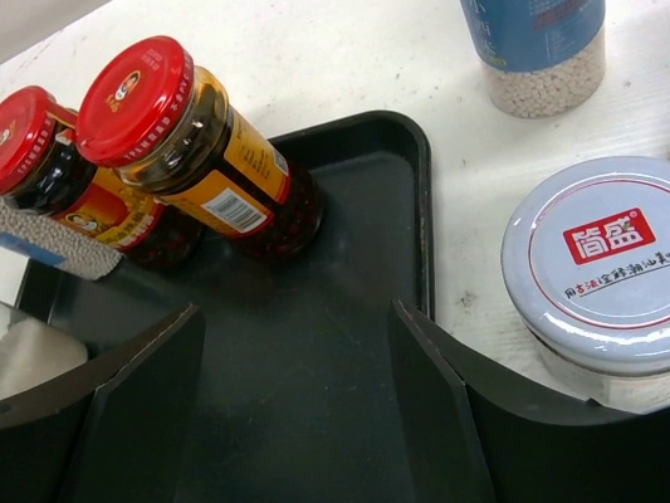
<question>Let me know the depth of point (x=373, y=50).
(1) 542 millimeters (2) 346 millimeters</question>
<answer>2</answer>
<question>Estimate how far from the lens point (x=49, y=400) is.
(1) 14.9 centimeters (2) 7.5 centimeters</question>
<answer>2</answer>
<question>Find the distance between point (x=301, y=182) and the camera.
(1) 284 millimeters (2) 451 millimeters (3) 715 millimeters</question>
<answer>1</answer>
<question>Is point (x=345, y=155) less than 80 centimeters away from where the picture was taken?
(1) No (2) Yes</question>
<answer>2</answer>
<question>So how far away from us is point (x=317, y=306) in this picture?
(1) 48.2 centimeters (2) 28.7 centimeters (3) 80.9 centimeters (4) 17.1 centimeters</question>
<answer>2</answer>
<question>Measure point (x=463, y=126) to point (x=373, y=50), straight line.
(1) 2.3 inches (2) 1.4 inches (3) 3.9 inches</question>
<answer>3</answer>
